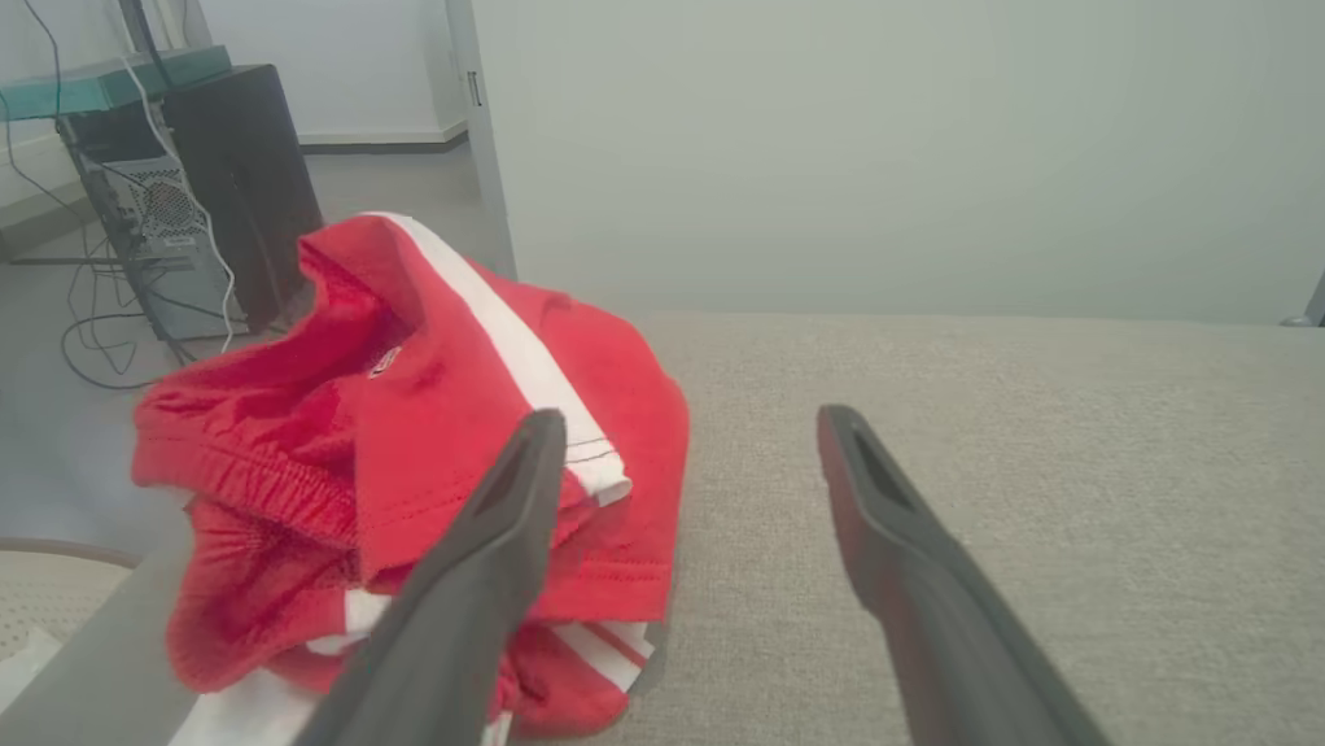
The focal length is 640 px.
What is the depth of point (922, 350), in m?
0.411
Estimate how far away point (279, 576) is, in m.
0.199
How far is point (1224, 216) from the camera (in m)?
0.673
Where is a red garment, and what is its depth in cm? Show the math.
Location: (331, 431)
Edge pixels: (139, 434), (678, 499)
Apparent size = sqrt((678 - 139)^2 + (499 - 434)^2) = 543 px
Physical size: about 17.6 cm
Depth = focal length * physical size / apparent size = 640 * 17.6 / 543 = 20.7 cm
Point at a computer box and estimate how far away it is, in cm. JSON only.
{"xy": [112, 158], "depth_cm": 113.3}
